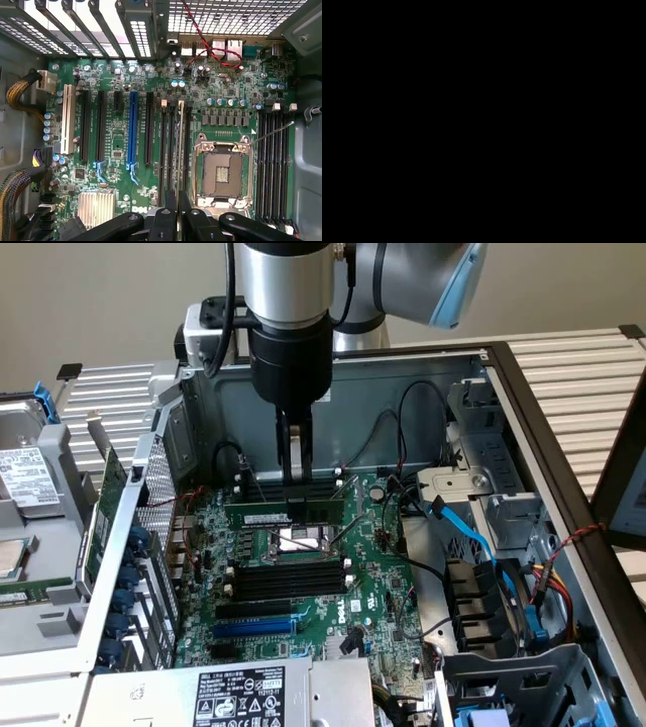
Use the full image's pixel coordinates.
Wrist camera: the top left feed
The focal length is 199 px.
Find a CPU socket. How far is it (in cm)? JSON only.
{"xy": [222, 173], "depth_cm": 25.1}
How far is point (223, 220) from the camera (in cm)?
9.3
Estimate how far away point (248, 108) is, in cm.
25.4
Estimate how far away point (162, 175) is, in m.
0.252
